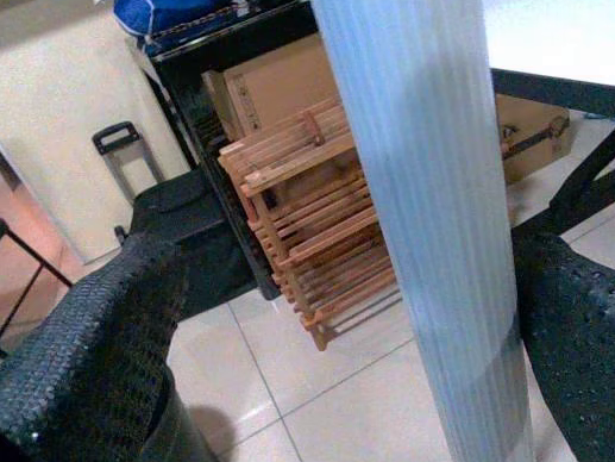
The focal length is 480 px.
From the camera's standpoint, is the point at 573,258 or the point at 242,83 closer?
the point at 573,258

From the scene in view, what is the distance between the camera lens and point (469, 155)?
0.07 m

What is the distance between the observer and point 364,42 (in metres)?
0.07

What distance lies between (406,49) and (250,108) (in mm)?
1030

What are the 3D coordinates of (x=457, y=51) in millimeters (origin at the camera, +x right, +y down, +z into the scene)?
(21, -25, 66)

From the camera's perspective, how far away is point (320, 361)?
1.04m

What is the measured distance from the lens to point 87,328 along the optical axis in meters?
0.07

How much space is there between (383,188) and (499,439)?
66 millimetres

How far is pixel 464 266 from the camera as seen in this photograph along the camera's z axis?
7.8 centimetres

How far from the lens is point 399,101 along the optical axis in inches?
2.74

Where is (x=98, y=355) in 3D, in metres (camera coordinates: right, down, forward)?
(-0.028, 0.017, 0.065)

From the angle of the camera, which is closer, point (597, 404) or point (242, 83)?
point (597, 404)

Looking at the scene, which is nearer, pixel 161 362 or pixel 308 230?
pixel 161 362

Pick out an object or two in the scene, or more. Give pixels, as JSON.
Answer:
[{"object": "cardboard box", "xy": [277, 87]}]

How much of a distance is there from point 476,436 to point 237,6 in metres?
1.20

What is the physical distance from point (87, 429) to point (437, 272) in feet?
0.18

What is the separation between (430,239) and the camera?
7.6cm

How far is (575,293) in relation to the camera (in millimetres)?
74
